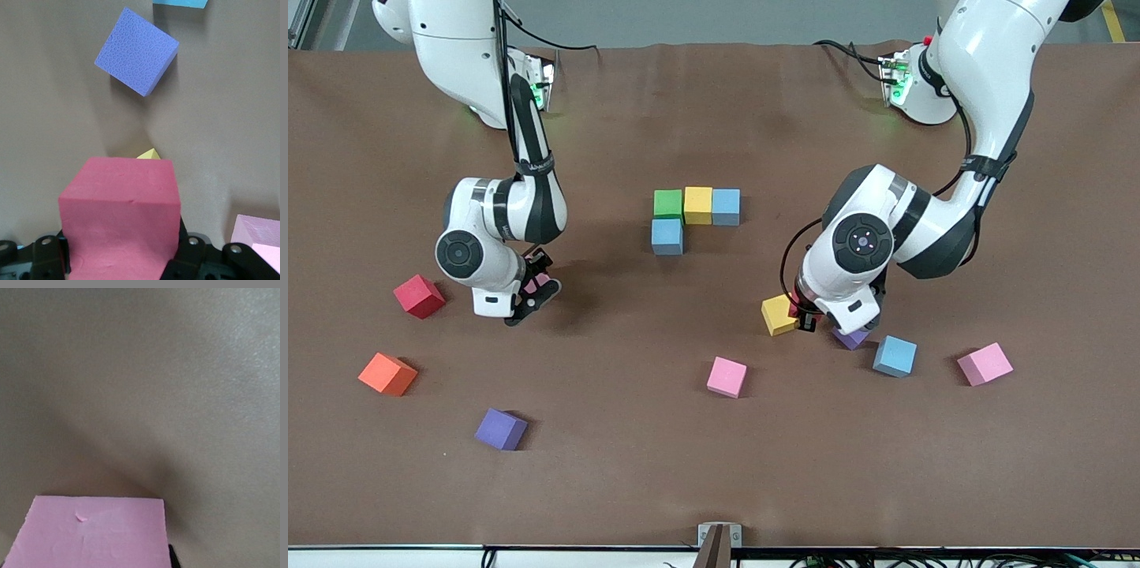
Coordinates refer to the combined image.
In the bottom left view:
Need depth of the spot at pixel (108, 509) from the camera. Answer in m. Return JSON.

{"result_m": 0.153}

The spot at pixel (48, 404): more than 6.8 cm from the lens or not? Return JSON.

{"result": true}

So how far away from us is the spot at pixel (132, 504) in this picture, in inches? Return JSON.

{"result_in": 6.2}

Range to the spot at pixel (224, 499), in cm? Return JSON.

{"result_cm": 16.1}

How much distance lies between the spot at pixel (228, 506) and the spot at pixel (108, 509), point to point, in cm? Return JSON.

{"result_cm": 5.6}

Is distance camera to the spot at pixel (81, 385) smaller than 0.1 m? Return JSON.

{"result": false}

